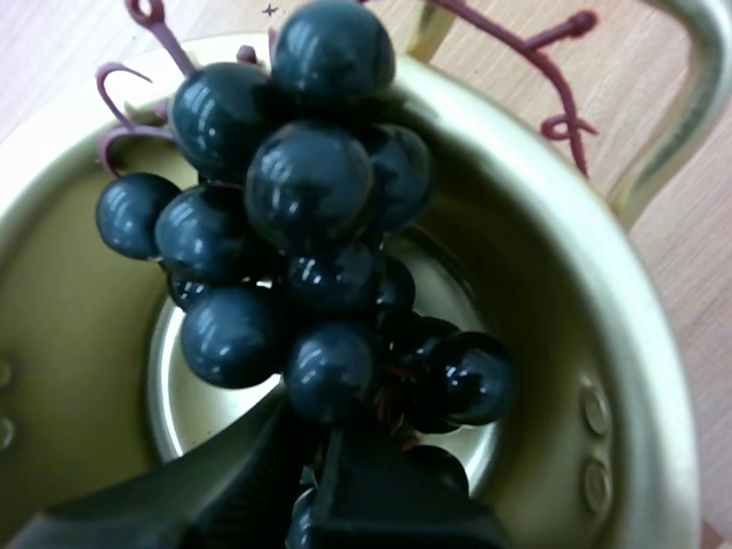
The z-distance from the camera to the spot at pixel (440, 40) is 14.7cm.
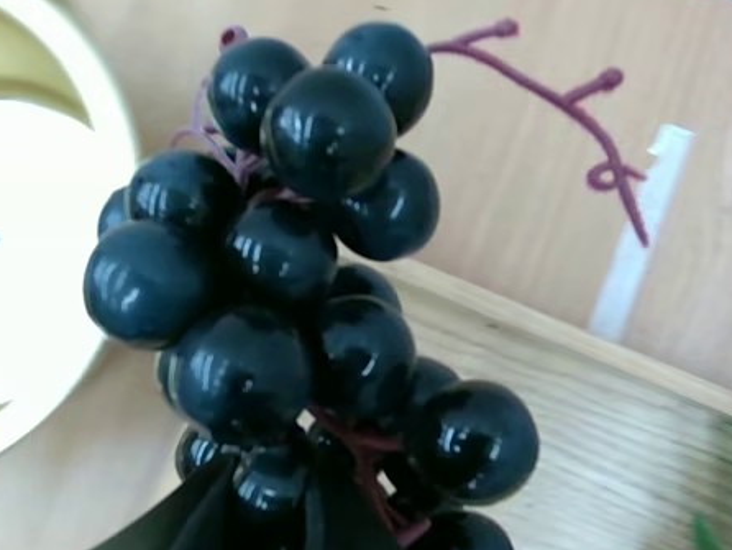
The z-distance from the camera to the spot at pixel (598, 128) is 25.5cm.
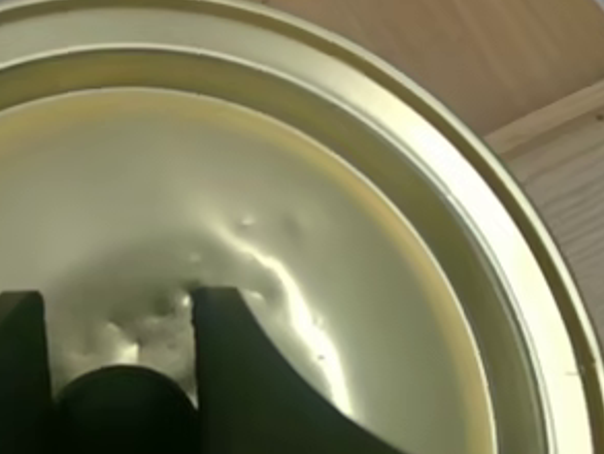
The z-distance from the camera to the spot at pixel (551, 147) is 30.4cm.
